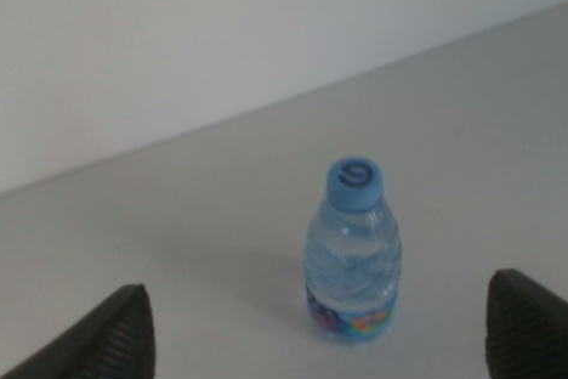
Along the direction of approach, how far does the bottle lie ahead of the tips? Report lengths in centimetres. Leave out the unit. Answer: 18.2
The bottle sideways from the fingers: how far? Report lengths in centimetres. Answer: 2.3 right
